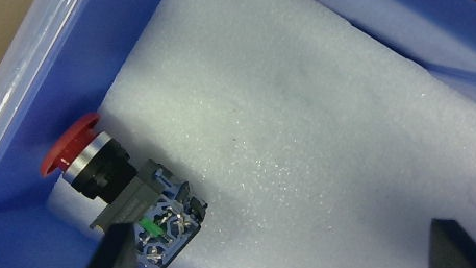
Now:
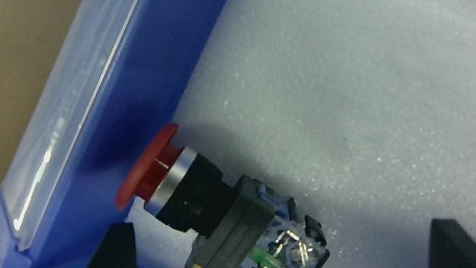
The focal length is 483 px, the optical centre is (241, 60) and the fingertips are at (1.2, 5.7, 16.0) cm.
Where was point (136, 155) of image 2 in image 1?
[60, 135]
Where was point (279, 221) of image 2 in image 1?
[165, 199]
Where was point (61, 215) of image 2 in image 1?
out of view
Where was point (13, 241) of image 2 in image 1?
out of view
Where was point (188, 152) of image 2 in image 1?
[102, 137]
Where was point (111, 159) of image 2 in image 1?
[43, 135]
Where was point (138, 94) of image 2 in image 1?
[70, 85]
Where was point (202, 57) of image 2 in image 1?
[127, 61]
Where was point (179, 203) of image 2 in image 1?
[88, 176]
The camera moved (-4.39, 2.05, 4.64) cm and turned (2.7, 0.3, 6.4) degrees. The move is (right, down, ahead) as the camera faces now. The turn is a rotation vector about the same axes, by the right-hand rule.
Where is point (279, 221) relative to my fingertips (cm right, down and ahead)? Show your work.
Match in image 1: (165, 199)
Lens distortion: small
Corrected for the turn = (165, 199) rotated by (-2.7, -0.3, -6.4) degrees = (179, 232)
Shift in x = 179 - 279 = -100 px
Pixels from centre = 179 - 241 = -62 px
Depth = (focal length × move right - pixels from centre × move ahead) / shift = (483 × (-4.39) - (-62) × 4.64) / (-100) = (-2120.37 - (-287.68)) / (-100) = -1832.69 / (-100) = 18.3 cm
Right of the camera = (x - centre x) × depth / focal length = (279 - 241) × 18.3 / 483 = 1.4 cm
Down from the camera = (y - centre y) × depth / focal length = (221 - 60) × 18.3 / 483 = 6.1 cm
From the fingertips = (right, down, depth) - fingertips = (1.4, 6.1, 18.3) - (1.2, 5.7, 16.0) = (0.2, 0.4, 2.3) cm
If I closed now, would that point be between the fingertips? no
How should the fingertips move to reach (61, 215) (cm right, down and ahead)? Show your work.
Match in image 1: out of view, so can't triangulate
Estimated depth ≈ 18.1 cm
Right of the camera = (x - centre x) × depth / focal length = (61 - 241) × 18.1 / 483 = -6.7 cm
Down from the camera = (y - centre y) × depth / focal length = (215 - 60) × 18.1 / 483 = 5.8 cm
From the fingertips = (right, down, depth) - fingertips = (-6.7, 5.8, 18.1) - (1.2, 5.7, 16.0) = (-7.9, 0.1, 2.1) cm
If I closed now, would that point be between the fingertips? no
